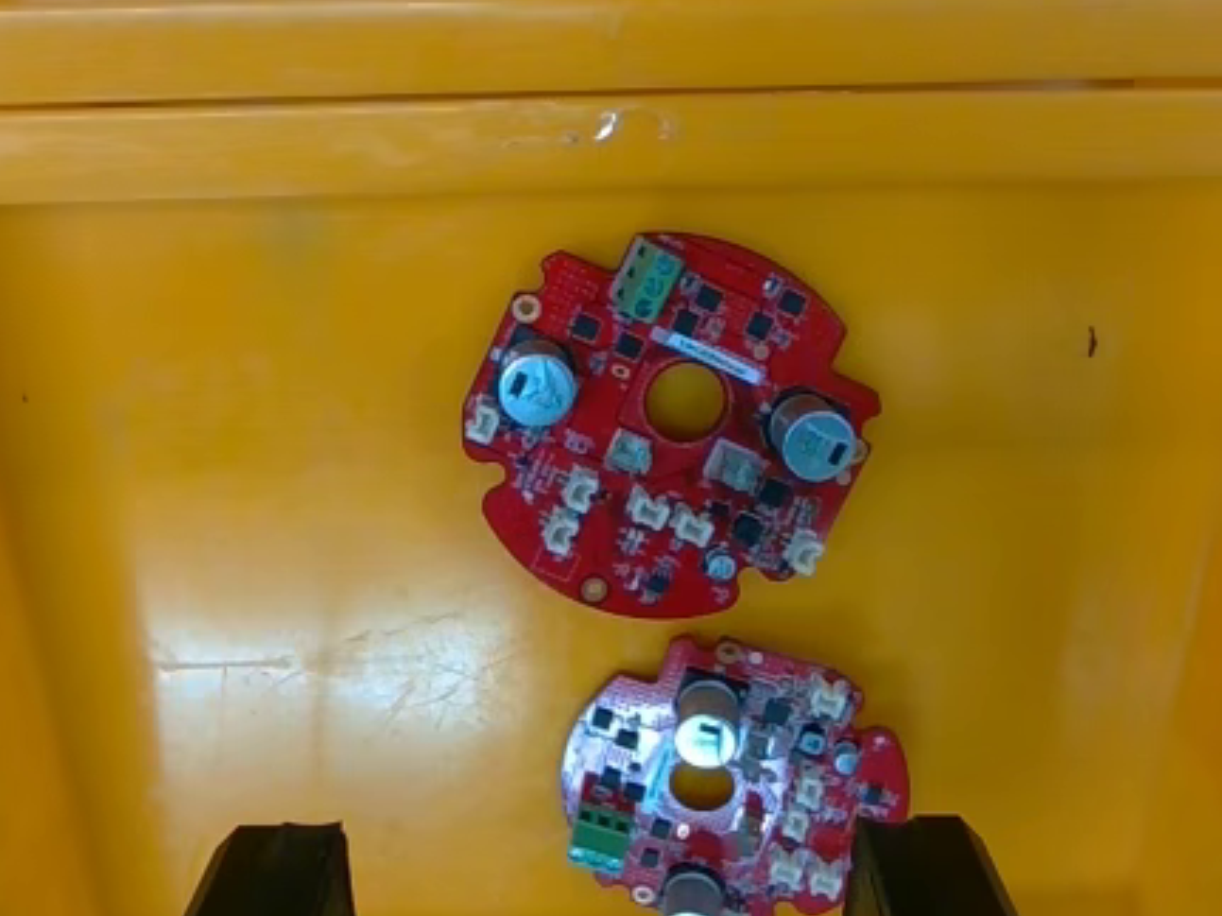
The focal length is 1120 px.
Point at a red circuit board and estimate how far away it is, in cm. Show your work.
Location: (605, 506)
Edges: (585, 603), (747, 250)
Apparent span = √((747 - 585)² + (603 - 250)²) = 388 px
Real span ≈ 9.1 cm
Depth = focal length · real span / apparent span = 1120 · 9.1 / 388 = 26.3 cm
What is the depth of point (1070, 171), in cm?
18.2
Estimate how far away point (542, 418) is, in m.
0.24
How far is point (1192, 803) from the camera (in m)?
0.30
